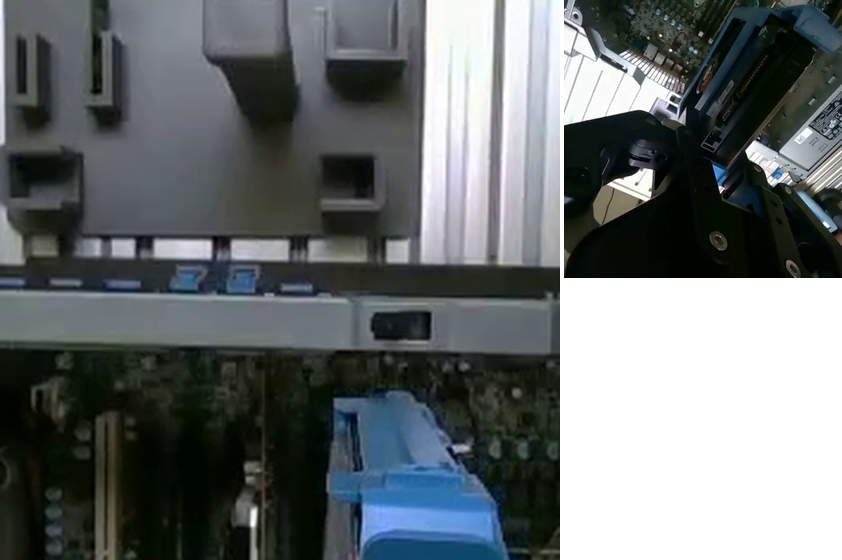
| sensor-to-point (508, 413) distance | 453 millimeters |
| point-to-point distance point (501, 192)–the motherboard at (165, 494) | 226 millimeters |
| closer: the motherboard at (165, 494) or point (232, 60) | Point (232, 60) |
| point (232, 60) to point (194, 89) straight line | 136 millimeters |
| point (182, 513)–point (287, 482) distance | 54 millimeters |
